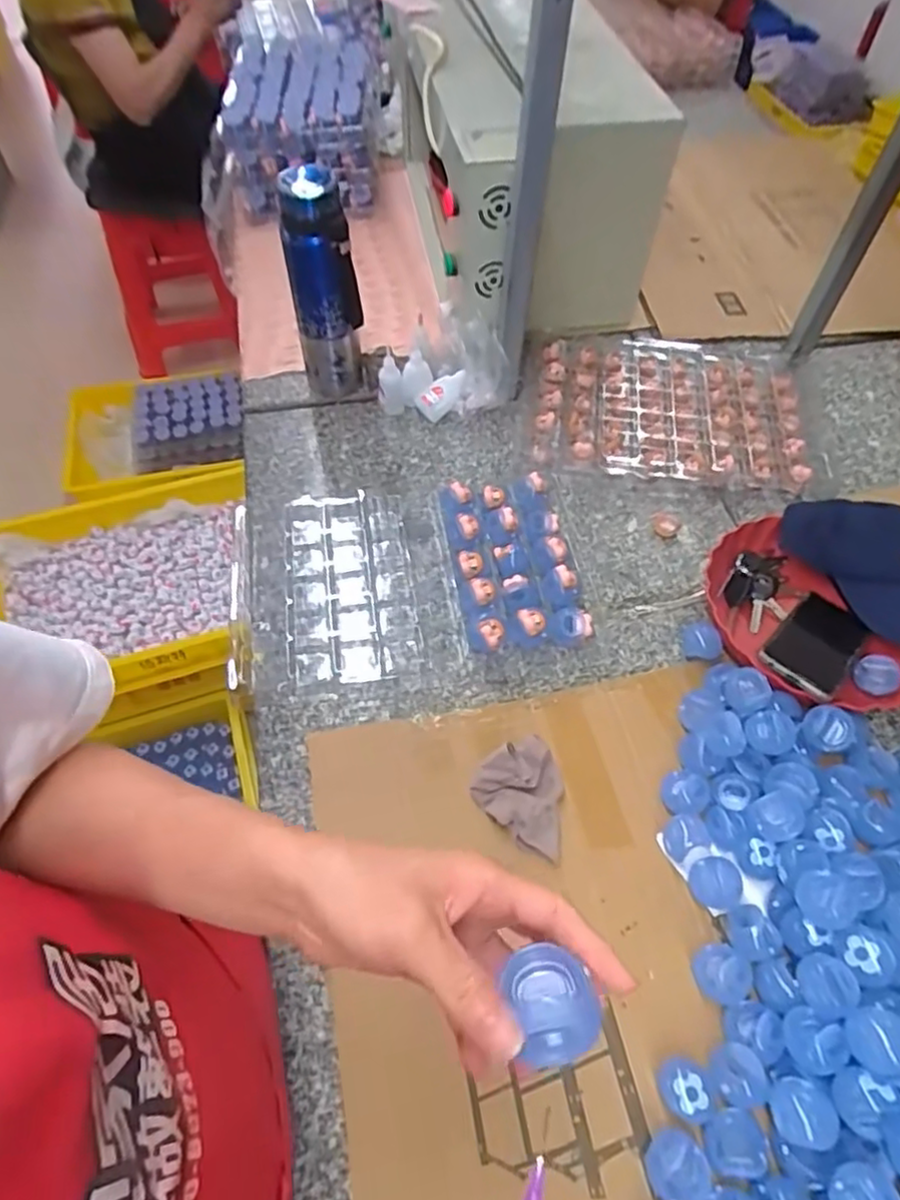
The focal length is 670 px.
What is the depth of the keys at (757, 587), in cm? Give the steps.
Endpoints: (753, 553), (753, 633)
Real span ≈ 9.2 cm
Span in pixels = 633 - 553 = 80 px
Depth = focal length × real span / span in pixels = 670 × 9.2 / 80 = 77.0 cm
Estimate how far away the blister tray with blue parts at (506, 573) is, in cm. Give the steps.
Endpoints: (493, 484), (529, 648)
Real span ≈ 19.3 cm
Span in pixels = √((529 - 493)² + (648 - 484)²) = 168 px
Depth = focal length × real span / span in pixels = 670 × 19.3 / 168 = 77.0 cm
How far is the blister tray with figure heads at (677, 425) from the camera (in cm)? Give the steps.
Endpoints: (525, 398), (825, 431)
Real span ≈ 41.8 cm
Span in pixels = √((825 - 525)² + (431 - 398)²) = 302 px
Depth = focal length × real span / span in pixels = 670 × 41.8 / 302 = 92.7 cm
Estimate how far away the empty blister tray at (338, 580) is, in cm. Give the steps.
Endpoints: (321, 496), (321, 691)
Real span ≈ 22.2 cm
Span in pixels = 691 - 496 = 195 px
Depth = focal length × real span / span in pixels = 670 × 22.2 / 195 = 76.3 cm
